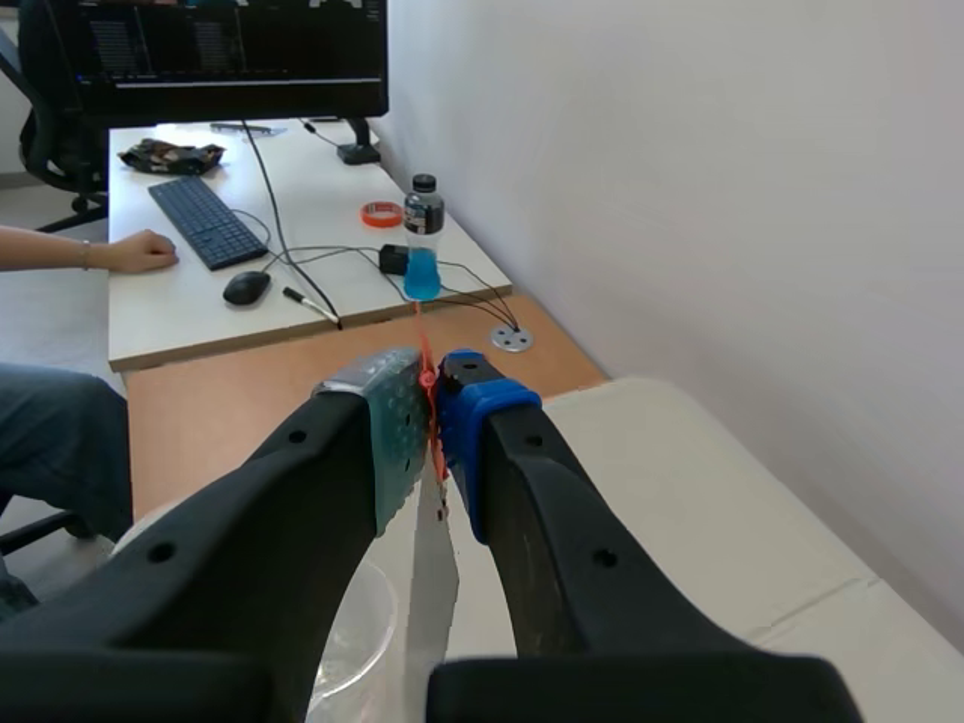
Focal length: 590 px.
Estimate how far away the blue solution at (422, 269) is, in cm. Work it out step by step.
Physical size ≈ 9.2 cm
Opposite edges: (422, 249), (422, 300)
Apparent size = 300 - 249 = 51 px
Depth = focal length · physical size / apparent size = 590 · 9.2 / 51 = 106.4 cm
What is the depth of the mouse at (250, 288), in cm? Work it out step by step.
Physical size ≈ 6.7 cm
Opposite edges: (225, 288), (265, 288)
Apparent size = 265 - 225 = 40 px
Depth = focal length · physical size / apparent size = 590 · 6.7 / 40 = 98.8 cm
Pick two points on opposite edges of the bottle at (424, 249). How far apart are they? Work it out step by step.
Physical size ≈ 22.6 cm
Opposite edges: (424, 175), (424, 300)
Apparent size = 300 - 175 = 125 px
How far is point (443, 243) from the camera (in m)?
1.243
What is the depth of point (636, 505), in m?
0.504
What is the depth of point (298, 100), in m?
1.253
